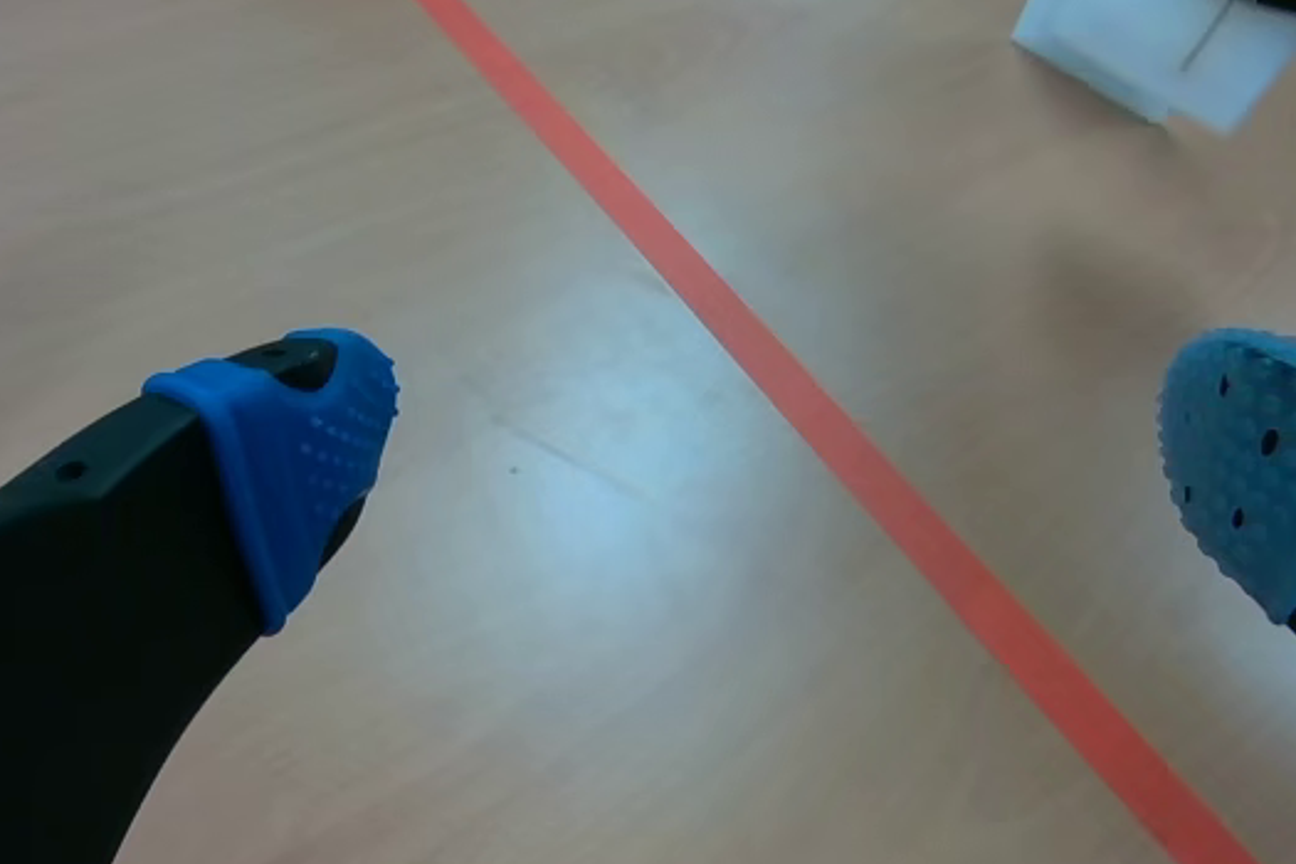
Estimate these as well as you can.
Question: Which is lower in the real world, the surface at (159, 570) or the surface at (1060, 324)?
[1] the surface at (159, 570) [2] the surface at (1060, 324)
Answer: [2]

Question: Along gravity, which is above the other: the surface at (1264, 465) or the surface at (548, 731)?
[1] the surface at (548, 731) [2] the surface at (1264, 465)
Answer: [2]

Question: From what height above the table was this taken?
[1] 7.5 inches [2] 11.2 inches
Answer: [2]

